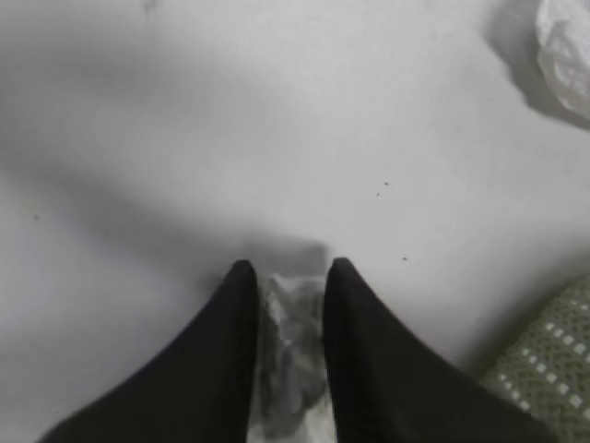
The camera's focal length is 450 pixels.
1. Camera-to-paper wad at (x=288, y=369) range?
11.6 cm
2. From the camera, how far is point (x=160, y=207)?
11.8 cm
3. How far into the scene is point (x=204, y=369), counting from the camera?
7.2 cm
4. depth check: point (x=229, y=372) beyond point (x=59, y=412)?
no
5. Please tell me the depth of point (x=298, y=220) as seen from the camera.
12.6 cm
